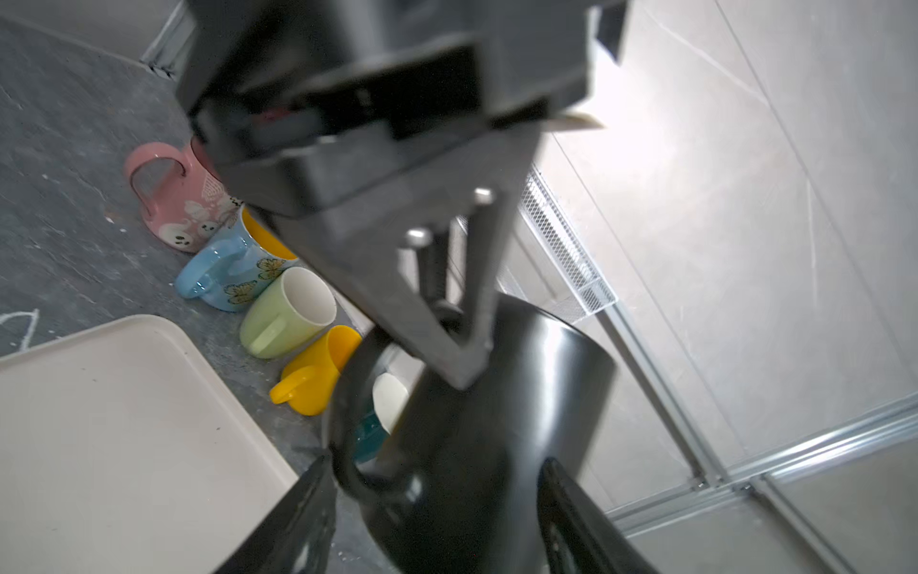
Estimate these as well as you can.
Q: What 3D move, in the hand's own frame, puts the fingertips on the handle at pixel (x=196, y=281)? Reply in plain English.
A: Measured from the fingertips in gripper coordinates, the handle at pixel (x=196, y=281) lies 248 mm to the left, 58 mm down and 243 mm forward.
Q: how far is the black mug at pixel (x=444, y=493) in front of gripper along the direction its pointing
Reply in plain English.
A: 7 mm forward.
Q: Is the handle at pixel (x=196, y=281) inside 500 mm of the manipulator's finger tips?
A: yes
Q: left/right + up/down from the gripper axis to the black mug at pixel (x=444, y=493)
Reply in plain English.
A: Move 3 mm to the right and 20 mm down to align with the black mug at pixel (x=444, y=493).
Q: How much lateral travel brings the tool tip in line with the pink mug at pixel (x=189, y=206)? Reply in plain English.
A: Maybe 279 mm to the left.
